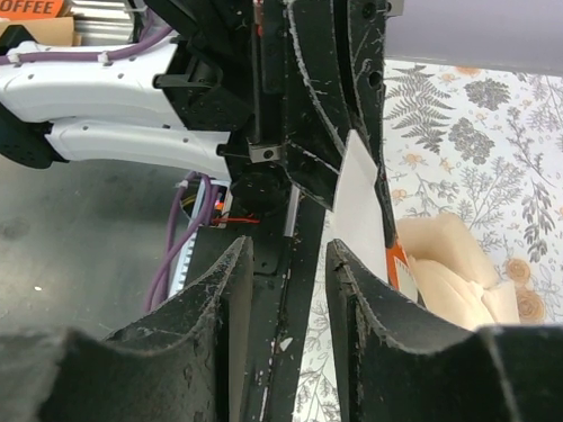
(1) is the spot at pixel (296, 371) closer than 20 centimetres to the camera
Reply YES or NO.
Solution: NO
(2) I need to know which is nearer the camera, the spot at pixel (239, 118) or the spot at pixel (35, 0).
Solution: The spot at pixel (239, 118)
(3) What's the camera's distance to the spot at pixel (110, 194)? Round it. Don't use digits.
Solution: Fifty-seven centimetres
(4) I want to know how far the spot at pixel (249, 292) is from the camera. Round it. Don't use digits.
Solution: Fourteen centimetres
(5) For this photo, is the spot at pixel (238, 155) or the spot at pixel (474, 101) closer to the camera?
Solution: The spot at pixel (238, 155)
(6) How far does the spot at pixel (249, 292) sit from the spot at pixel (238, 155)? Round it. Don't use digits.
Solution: Twenty-eight centimetres
